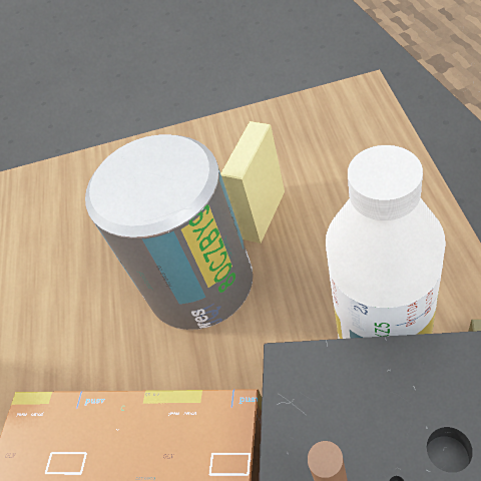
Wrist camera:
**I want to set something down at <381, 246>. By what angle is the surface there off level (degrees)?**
64

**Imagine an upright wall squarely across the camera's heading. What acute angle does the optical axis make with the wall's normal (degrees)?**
52

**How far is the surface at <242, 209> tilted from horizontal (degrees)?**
90

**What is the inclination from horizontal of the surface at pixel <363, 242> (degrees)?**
64

